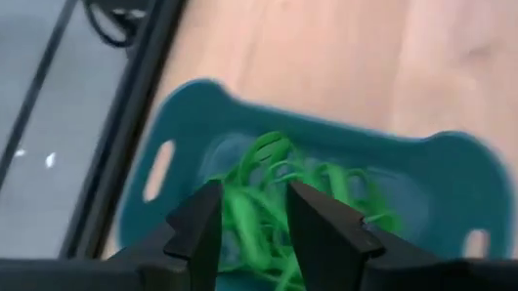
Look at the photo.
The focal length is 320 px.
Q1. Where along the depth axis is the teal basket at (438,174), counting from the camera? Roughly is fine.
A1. 15 centimeters

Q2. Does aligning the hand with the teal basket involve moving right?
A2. yes

